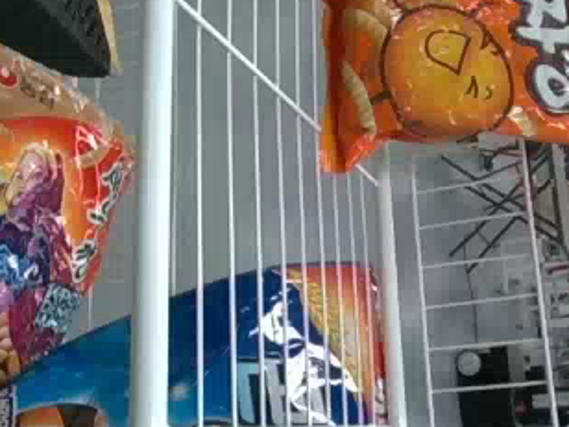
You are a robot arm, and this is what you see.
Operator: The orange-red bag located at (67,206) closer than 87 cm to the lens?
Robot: yes
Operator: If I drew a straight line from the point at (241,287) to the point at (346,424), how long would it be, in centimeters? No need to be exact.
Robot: 10 cm
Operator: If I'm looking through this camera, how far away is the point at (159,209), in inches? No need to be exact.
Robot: 10 in
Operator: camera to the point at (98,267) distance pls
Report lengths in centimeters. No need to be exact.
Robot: 55 cm
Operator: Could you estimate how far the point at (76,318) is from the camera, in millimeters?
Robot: 540 mm
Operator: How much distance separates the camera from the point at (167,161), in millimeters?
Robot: 266 mm
